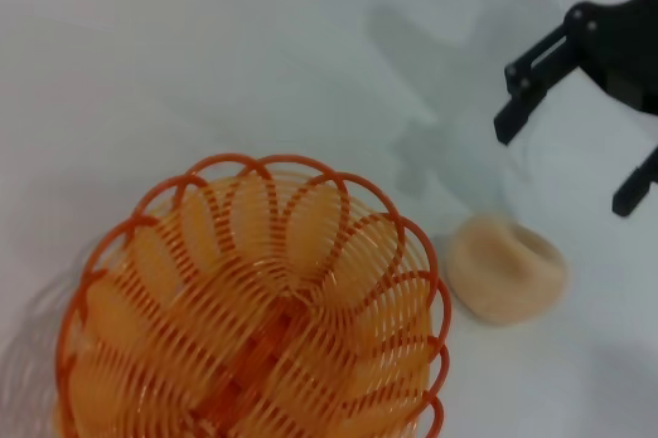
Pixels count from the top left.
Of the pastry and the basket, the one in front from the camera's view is the basket.
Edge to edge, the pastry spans 5.9 centimetres.
